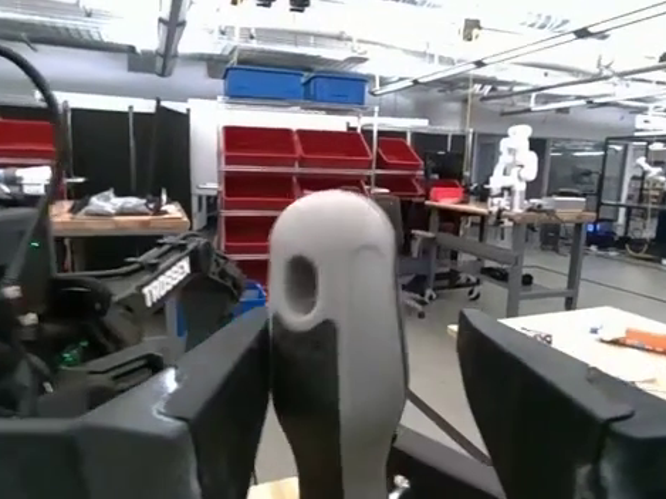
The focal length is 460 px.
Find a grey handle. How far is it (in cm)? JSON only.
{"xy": [337, 344], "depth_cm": 8.5}
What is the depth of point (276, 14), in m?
4.403
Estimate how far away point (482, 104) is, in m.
5.279
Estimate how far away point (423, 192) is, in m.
4.140
